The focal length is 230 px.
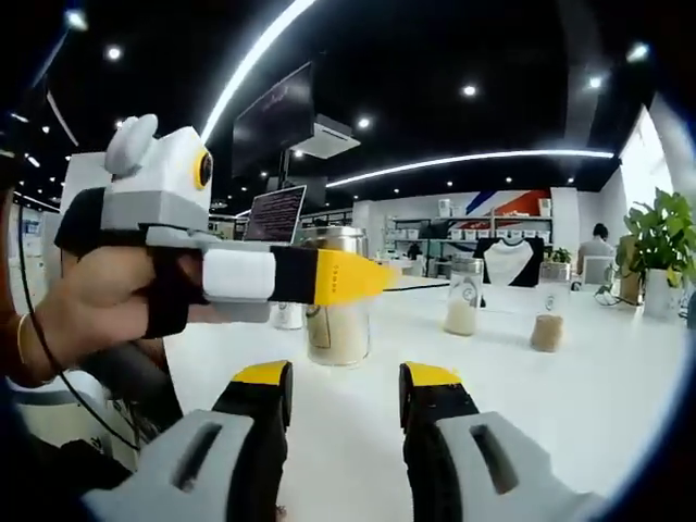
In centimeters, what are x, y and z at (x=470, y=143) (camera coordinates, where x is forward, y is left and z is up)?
(318.8, -218.6, 206.0)

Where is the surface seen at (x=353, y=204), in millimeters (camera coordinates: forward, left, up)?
(5843, -234, 1455)

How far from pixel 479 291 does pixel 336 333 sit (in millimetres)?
277

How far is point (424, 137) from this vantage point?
3.35 metres

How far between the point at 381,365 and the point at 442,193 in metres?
5.79

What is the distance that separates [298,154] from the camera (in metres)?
3.77

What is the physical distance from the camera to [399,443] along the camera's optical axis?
11.3cm

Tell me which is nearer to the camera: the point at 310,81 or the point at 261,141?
the point at 310,81

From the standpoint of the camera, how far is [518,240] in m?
0.99

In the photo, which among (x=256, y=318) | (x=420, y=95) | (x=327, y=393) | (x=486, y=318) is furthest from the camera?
(x=420, y=95)

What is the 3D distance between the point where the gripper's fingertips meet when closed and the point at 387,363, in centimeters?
13.0

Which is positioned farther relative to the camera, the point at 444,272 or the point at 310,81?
the point at 444,272

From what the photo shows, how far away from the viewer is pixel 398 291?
2.382 ft

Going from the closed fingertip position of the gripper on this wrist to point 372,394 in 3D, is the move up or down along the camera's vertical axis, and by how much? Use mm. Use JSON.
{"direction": "down", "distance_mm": 62}

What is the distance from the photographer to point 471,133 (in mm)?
2885

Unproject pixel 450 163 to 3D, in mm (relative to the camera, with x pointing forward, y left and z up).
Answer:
(4207, -2250, 2073)

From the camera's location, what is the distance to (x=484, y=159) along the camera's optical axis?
3.65 m

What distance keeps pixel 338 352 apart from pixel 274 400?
0.07 metres

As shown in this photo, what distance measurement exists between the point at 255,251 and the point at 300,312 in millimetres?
265

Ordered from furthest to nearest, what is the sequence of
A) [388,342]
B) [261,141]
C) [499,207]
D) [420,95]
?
[499,207]
[420,95]
[261,141]
[388,342]

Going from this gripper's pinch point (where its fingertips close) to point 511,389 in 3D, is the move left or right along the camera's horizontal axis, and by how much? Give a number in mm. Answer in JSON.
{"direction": "right", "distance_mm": 149}

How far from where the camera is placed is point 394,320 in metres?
0.41

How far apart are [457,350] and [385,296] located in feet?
1.28

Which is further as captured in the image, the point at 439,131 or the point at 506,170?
the point at 506,170

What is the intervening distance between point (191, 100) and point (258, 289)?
3.65m

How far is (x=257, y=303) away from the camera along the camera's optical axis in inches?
4.34

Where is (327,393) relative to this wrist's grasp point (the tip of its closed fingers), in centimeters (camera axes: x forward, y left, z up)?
(4.9, 2.6, -6.0)
